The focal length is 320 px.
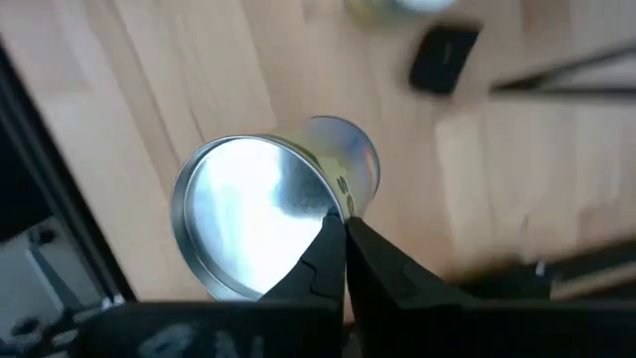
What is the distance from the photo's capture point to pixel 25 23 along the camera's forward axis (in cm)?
24.8

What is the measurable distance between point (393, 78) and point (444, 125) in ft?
0.227

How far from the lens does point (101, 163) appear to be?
28.3 centimetres

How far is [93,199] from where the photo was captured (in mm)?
292

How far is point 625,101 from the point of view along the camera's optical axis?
1.036 feet

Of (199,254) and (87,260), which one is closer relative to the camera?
(199,254)

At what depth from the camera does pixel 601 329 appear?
3.2 centimetres

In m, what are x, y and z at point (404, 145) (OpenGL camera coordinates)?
(0.085, 0.032, -0.305)

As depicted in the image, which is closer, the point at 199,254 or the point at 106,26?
the point at 199,254

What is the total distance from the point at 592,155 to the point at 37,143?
1.747 ft

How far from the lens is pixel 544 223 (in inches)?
13.60

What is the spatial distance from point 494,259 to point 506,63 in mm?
206

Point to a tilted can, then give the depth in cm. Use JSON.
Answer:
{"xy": [268, 219], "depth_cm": 11.8}

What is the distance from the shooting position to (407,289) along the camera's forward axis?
0.194 ft

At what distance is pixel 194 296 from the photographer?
0.328 meters

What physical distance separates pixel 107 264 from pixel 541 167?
1.472ft

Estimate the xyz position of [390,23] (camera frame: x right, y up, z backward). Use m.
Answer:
(0.063, 0.134, -0.273)

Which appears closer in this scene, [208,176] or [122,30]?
[208,176]
